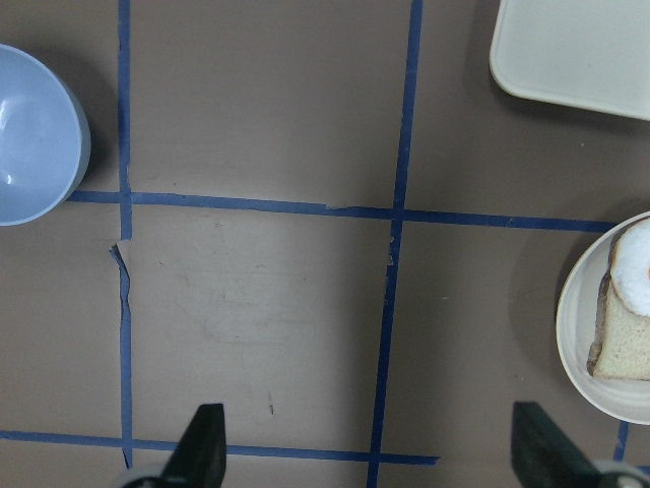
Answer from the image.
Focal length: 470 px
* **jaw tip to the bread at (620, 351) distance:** 0.364 m.
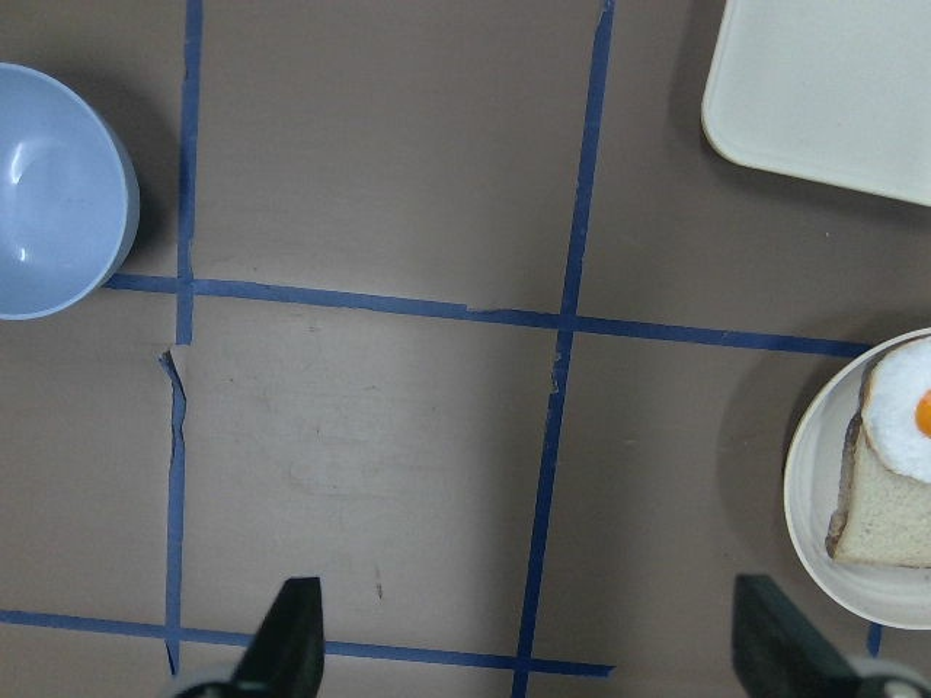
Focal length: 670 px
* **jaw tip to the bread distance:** 0.372 m.
